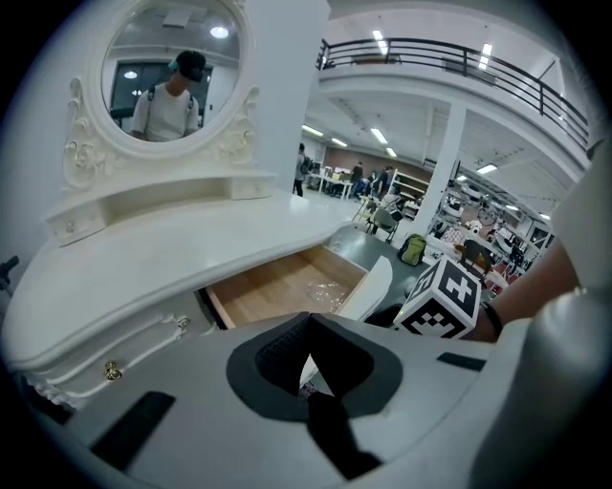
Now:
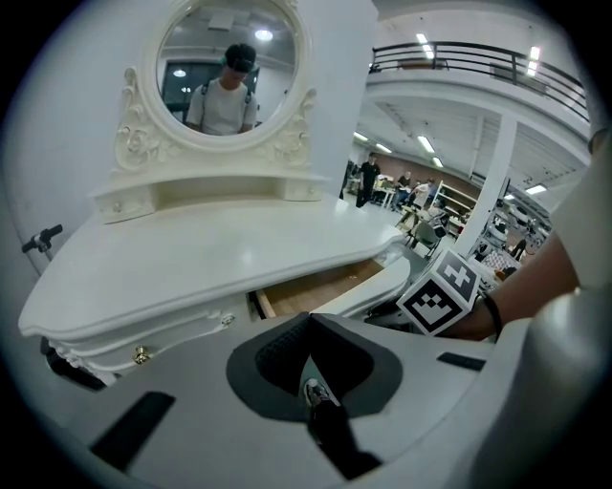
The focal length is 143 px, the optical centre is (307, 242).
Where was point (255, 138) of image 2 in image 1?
[199, 140]
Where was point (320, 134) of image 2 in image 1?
[266, 131]
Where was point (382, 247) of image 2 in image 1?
[331, 232]
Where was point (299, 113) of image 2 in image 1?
[242, 112]
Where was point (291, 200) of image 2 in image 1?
[239, 199]
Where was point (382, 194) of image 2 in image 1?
[341, 186]
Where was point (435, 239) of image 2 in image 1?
[393, 223]
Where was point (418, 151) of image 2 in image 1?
[372, 143]
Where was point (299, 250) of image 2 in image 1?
[240, 245]
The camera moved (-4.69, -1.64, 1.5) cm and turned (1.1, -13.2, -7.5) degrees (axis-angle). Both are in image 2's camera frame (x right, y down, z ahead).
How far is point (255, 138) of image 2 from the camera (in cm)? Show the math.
Match in image 1: (199, 140)
Lens distortion: too large to triangulate
Depth ≈ 39.5 cm
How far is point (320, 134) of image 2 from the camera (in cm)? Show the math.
Match in image 1: (266, 131)
Lens distortion: too large to triangulate
Depth ≈ 54.4 cm
